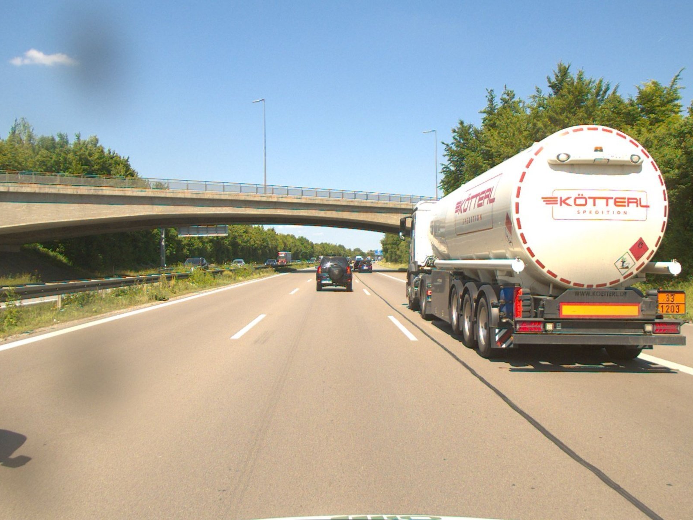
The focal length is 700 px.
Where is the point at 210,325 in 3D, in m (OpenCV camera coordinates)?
(-3.18, 1.47, 16.37)

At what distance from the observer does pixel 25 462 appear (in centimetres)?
532

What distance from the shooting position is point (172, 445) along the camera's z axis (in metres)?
5.81

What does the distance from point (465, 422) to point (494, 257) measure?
5.43 metres

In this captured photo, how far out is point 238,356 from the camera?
36.5 ft

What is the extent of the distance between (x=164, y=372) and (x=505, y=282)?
5.95m

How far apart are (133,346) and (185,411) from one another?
222 inches

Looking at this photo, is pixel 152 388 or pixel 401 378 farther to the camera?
pixel 401 378

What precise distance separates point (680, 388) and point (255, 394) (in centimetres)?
534

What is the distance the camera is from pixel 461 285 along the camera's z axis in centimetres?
1353

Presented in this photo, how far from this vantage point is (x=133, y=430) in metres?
6.31

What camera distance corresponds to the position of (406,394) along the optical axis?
8.13 meters

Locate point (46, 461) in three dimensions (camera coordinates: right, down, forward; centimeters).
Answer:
(-227, 145, 531)

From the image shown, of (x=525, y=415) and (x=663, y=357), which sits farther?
(x=663, y=357)

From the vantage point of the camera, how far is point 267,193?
7544cm

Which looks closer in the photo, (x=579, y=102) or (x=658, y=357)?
(x=658, y=357)

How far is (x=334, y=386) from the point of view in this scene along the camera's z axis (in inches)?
342

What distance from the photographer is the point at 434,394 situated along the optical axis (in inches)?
319

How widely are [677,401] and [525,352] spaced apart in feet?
7.15

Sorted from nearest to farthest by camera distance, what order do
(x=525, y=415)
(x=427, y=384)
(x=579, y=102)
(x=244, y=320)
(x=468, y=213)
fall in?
(x=525, y=415) → (x=427, y=384) → (x=468, y=213) → (x=244, y=320) → (x=579, y=102)

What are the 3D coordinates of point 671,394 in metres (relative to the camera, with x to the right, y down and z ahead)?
(3.87, 1.52, 8.31)

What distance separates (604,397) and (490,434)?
249 cm

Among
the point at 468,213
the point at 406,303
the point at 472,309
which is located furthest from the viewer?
the point at 406,303
